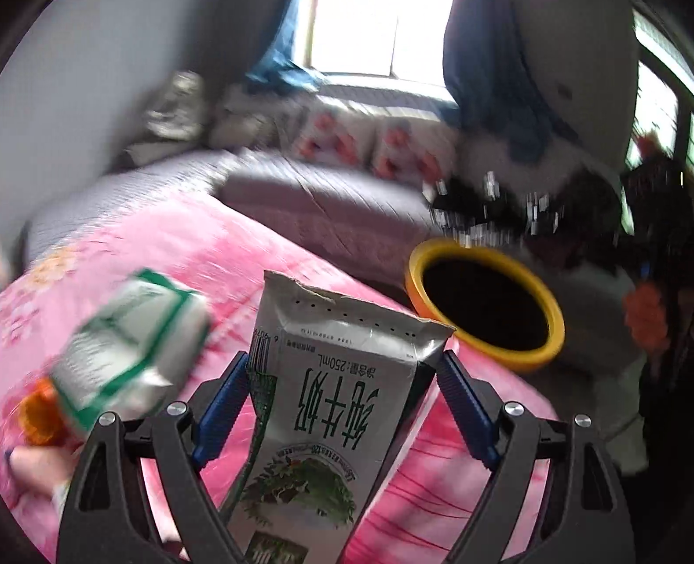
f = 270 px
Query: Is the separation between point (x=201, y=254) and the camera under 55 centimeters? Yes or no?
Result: Yes.
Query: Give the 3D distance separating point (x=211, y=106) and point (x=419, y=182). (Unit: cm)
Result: 164.0 centimeters or so.
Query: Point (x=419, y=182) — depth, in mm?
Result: Its depth is about 1112 millimeters.
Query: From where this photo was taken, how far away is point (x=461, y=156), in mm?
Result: Around 1140 millimeters.
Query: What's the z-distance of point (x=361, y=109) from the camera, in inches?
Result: It's roughly 46.5 inches from the lens.
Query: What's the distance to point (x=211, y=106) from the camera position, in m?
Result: The camera is 1.516 meters from point (x=211, y=106).
